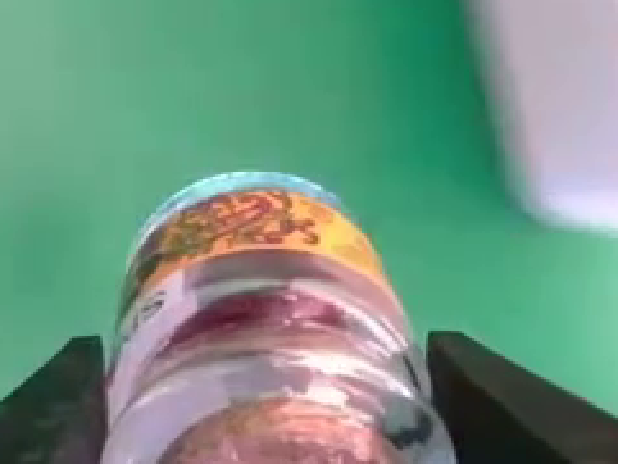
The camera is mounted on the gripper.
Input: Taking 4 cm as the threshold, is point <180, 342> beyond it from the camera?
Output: Yep
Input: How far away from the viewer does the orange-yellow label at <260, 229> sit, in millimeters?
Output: 100 mm
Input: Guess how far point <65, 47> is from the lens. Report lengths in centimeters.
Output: 18.8 cm
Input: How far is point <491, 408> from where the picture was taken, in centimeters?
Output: 8.8 cm
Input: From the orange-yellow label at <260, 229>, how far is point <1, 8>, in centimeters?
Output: 11.3 cm
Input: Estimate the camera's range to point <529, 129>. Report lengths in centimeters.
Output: 25.5 cm
